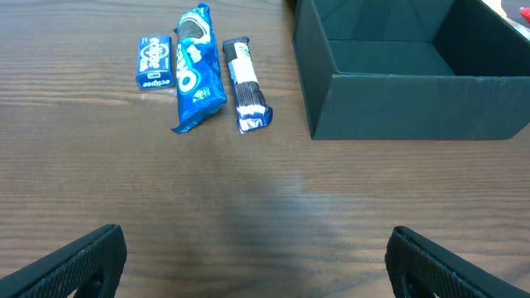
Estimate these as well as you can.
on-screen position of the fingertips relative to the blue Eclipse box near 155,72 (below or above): below
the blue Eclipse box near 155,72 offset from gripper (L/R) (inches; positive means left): +4.2
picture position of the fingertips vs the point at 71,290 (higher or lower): higher
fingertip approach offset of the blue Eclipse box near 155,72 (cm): 23.4
